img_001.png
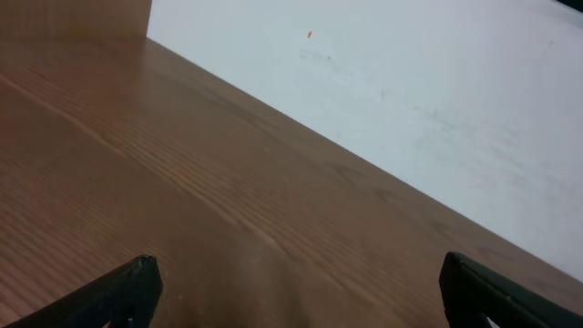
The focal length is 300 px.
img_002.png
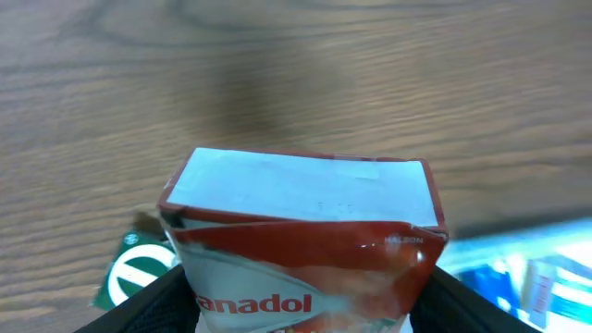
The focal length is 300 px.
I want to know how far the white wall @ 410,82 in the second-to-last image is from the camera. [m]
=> The camera is 0.524 m from the white wall @ 410,82 in the second-to-last image.
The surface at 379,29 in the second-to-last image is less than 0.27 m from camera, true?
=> no
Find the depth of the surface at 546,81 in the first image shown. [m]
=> Depth: 0.465 m.
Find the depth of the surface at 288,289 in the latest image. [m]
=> I'd say 0.074 m.
